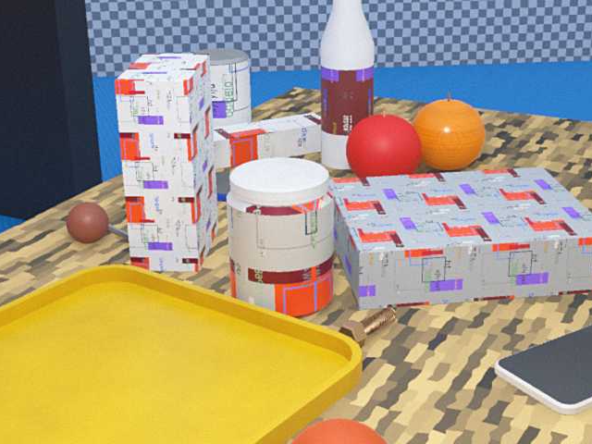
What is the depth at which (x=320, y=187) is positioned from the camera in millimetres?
791

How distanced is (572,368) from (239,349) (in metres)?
0.244

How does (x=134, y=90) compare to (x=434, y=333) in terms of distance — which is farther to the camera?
(x=134, y=90)

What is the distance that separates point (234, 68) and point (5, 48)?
60.08 inches

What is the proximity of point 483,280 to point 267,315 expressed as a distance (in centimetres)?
18.2

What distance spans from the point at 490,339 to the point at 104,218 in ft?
1.266

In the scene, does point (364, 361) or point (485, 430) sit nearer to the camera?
point (485, 430)

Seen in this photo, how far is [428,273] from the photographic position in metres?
0.826

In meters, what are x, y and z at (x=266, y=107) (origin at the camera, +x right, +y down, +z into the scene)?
(-0.040, -0.157, 1.405)

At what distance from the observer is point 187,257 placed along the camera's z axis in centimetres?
90.2

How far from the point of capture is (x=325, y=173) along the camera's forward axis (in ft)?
2.643

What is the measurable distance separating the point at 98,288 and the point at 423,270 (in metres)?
0.277

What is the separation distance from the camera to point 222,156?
116.4 cm

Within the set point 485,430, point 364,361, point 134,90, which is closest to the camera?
point 485,430

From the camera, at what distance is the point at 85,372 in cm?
74.3

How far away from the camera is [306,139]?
1204 mm

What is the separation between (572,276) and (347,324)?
20.7 centimetres

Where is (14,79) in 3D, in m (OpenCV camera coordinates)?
(-0.708, -0.359, 2.574)

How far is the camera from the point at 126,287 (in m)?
0.875

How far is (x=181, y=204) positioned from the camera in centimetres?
88.4

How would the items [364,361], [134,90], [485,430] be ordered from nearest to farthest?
[485,430] → [364,361] → [134,90]

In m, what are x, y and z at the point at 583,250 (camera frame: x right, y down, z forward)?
(0.237, 0.023, 0.836)

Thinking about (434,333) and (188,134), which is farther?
(188,134)
